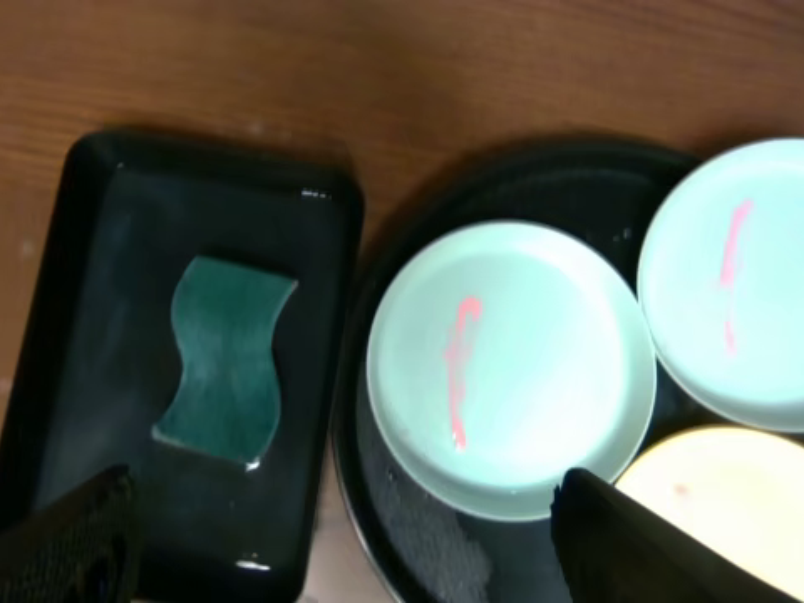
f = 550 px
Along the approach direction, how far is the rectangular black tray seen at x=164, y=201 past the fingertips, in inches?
11.5 inches.

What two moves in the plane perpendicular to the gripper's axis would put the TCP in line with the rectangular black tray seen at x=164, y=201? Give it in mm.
126 millimetres to the left; 29 millimetres down.

